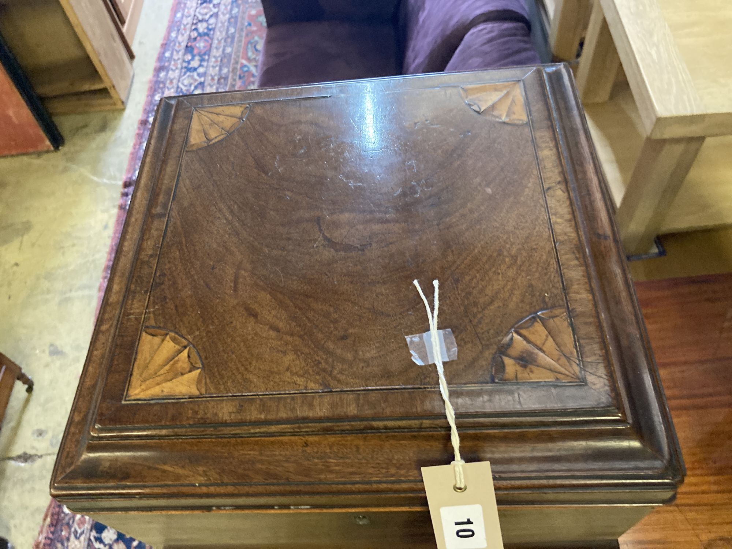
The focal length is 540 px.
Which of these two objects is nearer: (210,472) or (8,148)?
(210,472)

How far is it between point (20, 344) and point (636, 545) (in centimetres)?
160

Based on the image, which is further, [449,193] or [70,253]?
[70,253]

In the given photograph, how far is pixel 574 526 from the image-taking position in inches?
25.0

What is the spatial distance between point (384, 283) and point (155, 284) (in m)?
0.29

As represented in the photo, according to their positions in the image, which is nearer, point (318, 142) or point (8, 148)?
point (318, 142)

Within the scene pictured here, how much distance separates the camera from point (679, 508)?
727mm

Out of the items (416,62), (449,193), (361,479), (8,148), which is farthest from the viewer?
(8,148)

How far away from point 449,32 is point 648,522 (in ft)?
3.05

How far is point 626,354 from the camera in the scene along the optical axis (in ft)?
1.86

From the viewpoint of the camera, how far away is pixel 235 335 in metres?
0.61

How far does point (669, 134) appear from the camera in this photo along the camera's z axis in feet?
2.59

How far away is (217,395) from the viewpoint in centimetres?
58

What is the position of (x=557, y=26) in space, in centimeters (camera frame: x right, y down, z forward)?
(45, -58, 127)

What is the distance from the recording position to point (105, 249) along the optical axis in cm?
172

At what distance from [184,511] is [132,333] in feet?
0.69

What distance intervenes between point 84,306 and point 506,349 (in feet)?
4.72

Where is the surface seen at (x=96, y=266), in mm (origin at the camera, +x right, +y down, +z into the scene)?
(-841, -25, 1688)

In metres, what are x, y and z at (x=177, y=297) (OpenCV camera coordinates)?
(-0.23, 0.03, 0.66)

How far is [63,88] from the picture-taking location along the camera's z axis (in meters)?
1.95

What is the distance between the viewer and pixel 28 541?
1264mm

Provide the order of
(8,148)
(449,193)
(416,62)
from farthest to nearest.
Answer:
(8,148) → (416,62) → (449,193)

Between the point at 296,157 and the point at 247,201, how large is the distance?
0.10 metres
